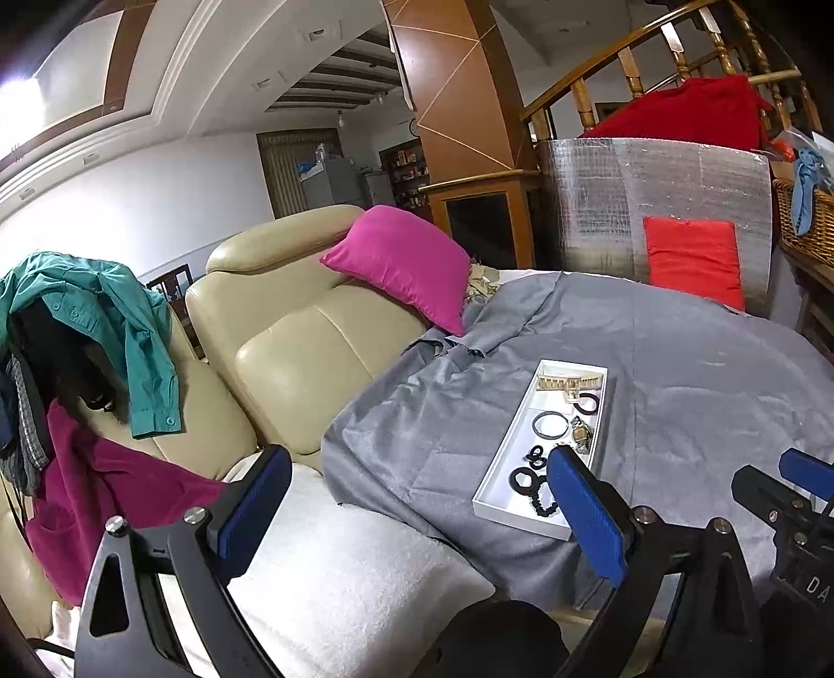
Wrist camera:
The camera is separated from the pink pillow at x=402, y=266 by 76.2 centimetres.
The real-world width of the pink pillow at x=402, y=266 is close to 37.1 centimetres.
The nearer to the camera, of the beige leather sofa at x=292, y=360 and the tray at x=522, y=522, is the tray.
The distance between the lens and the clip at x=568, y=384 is 53.8 centimetres.
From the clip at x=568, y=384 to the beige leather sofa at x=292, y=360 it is 56.7 centimetres.
